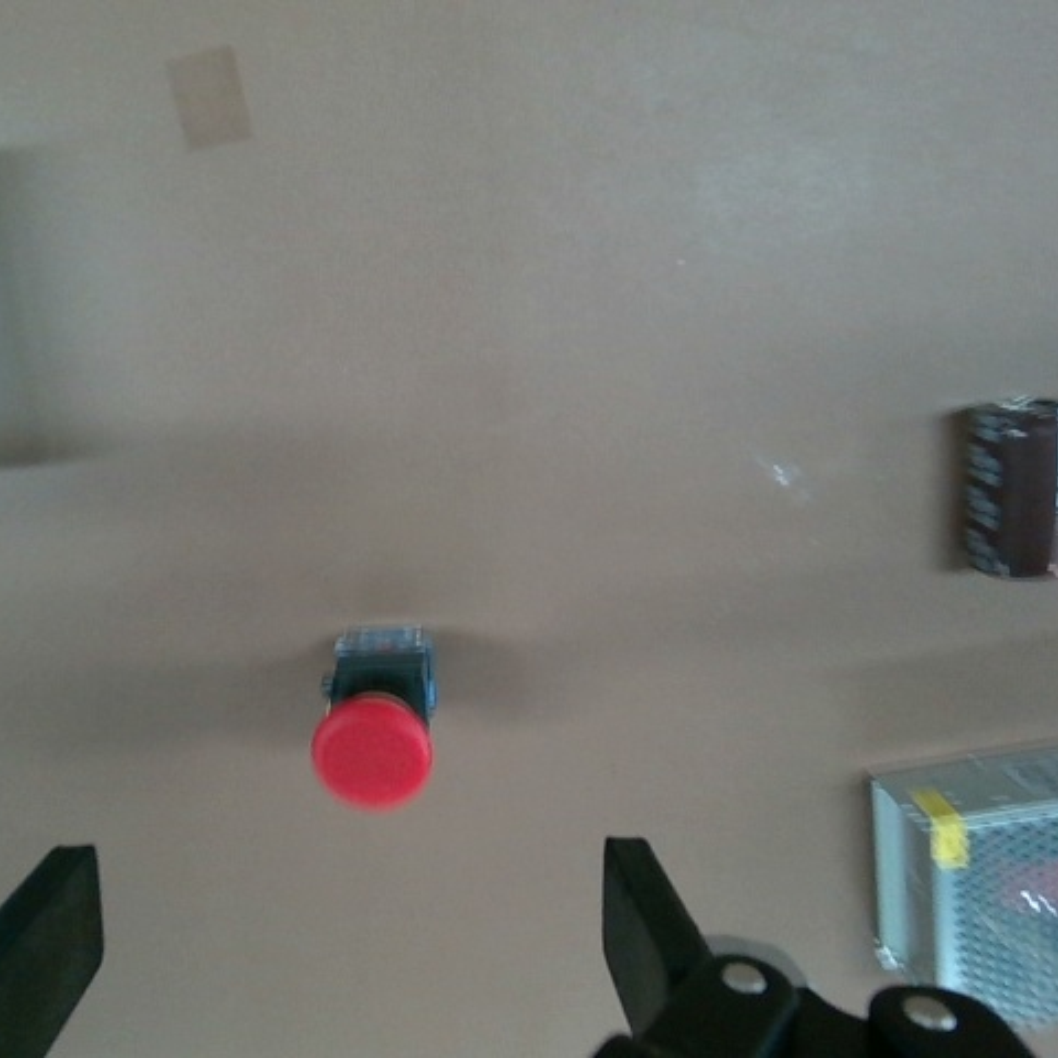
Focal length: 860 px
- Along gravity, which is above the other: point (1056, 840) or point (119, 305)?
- Point (1056, 840).
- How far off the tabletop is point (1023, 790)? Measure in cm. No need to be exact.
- Roughly 3 centimetres.
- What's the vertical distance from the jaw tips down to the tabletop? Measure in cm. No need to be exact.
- Roughly 17 centimetres.
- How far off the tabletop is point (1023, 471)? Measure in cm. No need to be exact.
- Roughly 2 centimetres.
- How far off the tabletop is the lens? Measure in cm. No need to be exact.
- Roughly 32 centimetres.
